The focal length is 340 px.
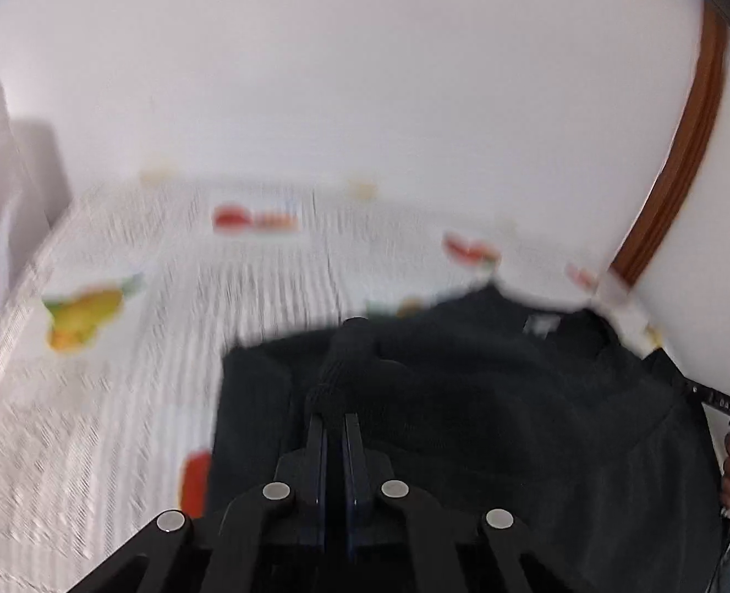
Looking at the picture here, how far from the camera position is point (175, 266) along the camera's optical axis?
21.6 cm

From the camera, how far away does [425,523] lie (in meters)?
0.063

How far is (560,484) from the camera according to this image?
15.2 centimetres

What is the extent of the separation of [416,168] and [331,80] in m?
0.150

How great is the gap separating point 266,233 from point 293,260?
42mm

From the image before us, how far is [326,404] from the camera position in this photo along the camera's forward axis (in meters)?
0.139

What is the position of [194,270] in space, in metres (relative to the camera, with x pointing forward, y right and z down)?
(0.219, -0.119, -0.021)

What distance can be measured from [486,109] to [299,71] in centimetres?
22.5

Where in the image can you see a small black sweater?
(474,395)

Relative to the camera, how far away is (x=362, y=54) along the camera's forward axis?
0.297 m

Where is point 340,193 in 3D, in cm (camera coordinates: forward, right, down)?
(37.9, -2.6, -11.8)

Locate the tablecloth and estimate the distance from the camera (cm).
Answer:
[116,395], 13.4 cm

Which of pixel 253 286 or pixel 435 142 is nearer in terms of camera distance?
pixel 253 286

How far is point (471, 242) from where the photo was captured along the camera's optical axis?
38.3 cm

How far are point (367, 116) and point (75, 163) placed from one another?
0.347m

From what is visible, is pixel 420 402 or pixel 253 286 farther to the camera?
pixel 253 286

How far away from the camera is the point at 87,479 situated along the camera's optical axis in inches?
3.83

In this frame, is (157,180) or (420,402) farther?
(157,180)

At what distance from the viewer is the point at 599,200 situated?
49.0cm
